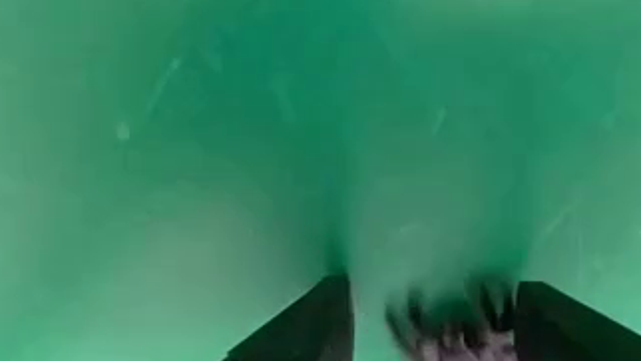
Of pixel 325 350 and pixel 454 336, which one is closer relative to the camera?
pixel 325 350

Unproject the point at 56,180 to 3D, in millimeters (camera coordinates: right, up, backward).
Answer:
(-37, 0, -95)

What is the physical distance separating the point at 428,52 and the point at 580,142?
28 millimetres

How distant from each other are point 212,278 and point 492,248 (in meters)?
0.045

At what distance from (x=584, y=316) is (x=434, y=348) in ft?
0.110

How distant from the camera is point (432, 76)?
90mm

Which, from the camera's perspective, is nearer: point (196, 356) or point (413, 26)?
point (413, 26)

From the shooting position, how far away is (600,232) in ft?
0.333

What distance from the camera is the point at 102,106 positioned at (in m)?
0.091

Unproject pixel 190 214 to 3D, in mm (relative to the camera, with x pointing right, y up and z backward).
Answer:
(-19, -5, -98)

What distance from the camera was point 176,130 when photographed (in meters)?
0.093

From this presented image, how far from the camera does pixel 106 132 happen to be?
0.092m

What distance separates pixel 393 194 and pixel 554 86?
0.028m

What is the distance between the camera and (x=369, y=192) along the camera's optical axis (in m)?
0.097

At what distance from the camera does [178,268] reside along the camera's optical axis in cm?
10.2

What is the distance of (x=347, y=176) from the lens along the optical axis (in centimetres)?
9.6

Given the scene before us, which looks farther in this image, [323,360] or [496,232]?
[496,232]

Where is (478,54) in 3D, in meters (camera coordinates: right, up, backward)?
(0.022, 0.017, -0.088)

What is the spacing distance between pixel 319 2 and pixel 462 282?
51 mm

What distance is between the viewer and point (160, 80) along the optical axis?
8.9cm
